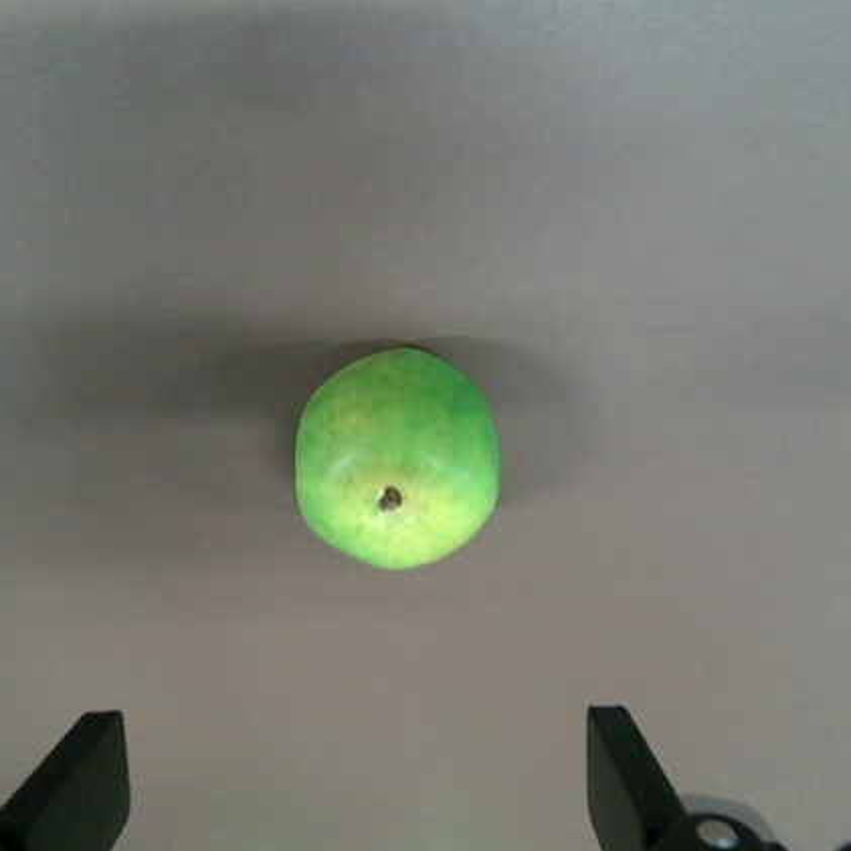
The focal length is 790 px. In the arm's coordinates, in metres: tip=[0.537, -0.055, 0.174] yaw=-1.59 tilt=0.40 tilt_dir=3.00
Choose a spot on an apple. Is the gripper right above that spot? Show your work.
Apple: pixel (395, 484)
Where the gripper would land: (389, 442)
Error right in the picture ≈ 0.001 m
Error up in the picture ≈ -0.014 m
Picture right, in the arm's axes = (cos(yaw), sin(yaw)) = (cos(-1.59), sin(-1.59)) = (-0.019, -1.000)
Picture up, in the arm's axes = (-sin(yaw), cos(yaw)) = (1.000, -0.019)
Move = error right × picture right + error up × picture up = 0.001 × (-0.019, -1.000) + (-0.014) × (1.000, -0.019) = (-0.014, -0.001) m
New position = tip + move = (0.537, -0.055) + (-0.014, -0.001) = (0.523, -0.056) m
Distance to move = √((-0.014)² + (-0.001)²) = 0.014 m
Lined up (within 0.02 m)? 0.014 < 0.02, so yes
